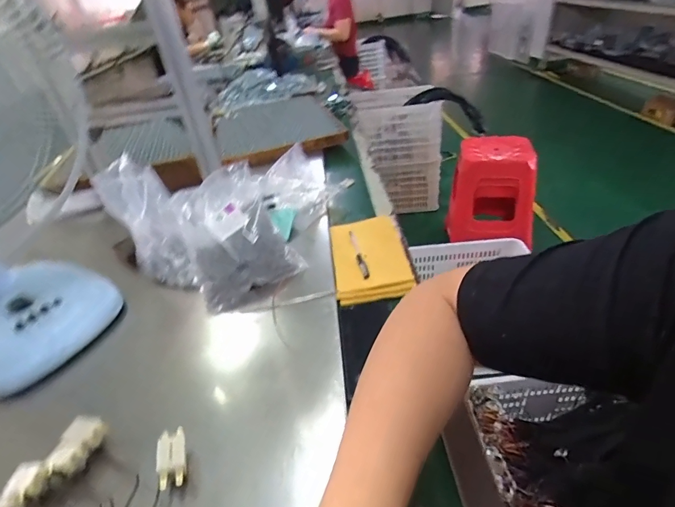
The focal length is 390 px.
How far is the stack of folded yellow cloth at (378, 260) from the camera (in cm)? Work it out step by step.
Edges: (365, 219), (378, 300)
Actual size ≈ 14.7 cm
Size in the image = sqrt((378 - 365)^2 + (300 - 219)^2) = 82 px
Depth = focal length * actual size / size in the image = 390 * 14.7 / 82 = 69.9 cm
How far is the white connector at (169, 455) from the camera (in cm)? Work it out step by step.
Edges: (177, 427), (180, 486)
Actual size ≈ 6.1 cm
Size in the image = sqrt((180 - 177)^2 + (486 - 427)^2) = 59 px
Depth = focal length * actual size / size in the image = 390 * 6.1 / 59 = 40.3 cm
